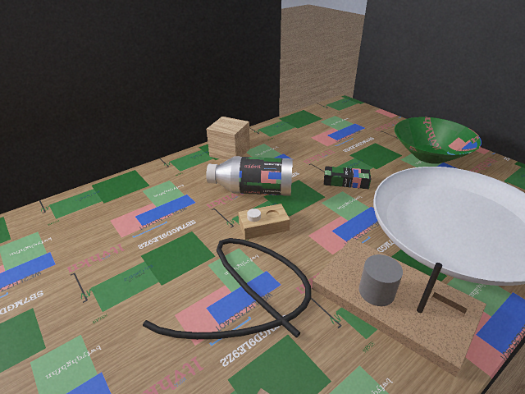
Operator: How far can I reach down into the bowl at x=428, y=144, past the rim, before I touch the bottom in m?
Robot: 0.038
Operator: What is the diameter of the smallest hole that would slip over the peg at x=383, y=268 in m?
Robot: 0.038
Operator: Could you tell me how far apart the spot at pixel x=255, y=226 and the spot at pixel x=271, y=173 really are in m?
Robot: 0.090
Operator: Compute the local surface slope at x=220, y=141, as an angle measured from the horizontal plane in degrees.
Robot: 90
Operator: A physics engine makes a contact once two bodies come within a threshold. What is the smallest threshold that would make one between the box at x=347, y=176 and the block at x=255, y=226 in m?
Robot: 0.101
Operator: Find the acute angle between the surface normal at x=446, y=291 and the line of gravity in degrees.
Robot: 1
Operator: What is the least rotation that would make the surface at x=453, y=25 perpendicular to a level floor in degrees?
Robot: 0
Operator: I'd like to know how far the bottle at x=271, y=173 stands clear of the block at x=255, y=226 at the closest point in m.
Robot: 0.027
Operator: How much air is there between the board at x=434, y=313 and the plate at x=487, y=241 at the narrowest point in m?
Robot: 0.009
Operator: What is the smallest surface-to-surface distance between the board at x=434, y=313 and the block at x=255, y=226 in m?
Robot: 0.078
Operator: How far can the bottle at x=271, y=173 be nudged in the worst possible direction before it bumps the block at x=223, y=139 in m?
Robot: 0.052
